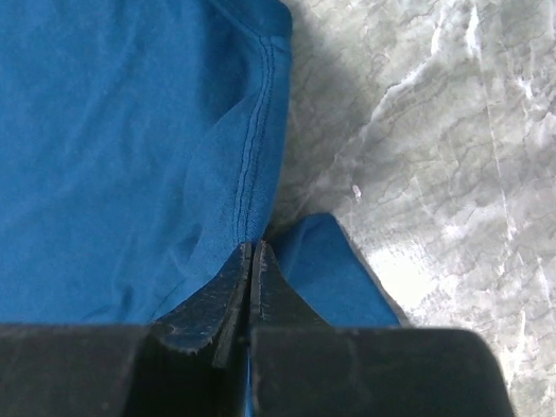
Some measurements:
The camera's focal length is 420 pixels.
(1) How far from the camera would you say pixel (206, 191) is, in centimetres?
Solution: I'd say 24.9 centimetres.
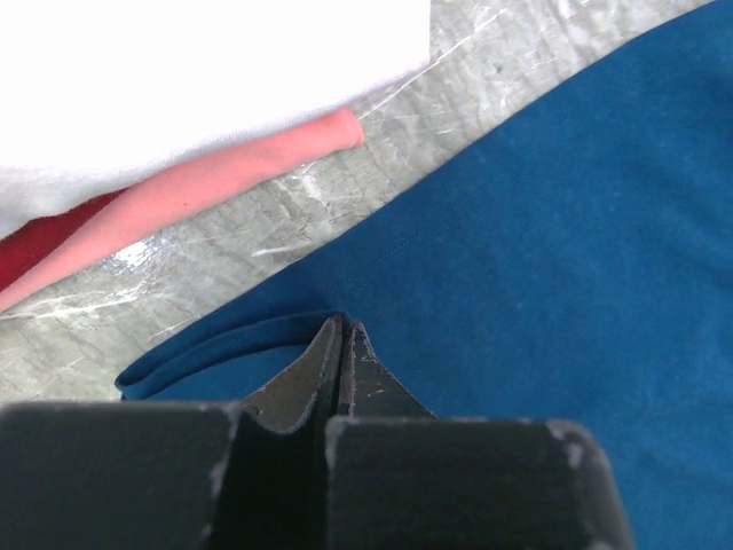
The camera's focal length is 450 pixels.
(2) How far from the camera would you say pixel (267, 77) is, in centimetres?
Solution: I'd say 9.4 centimetres.
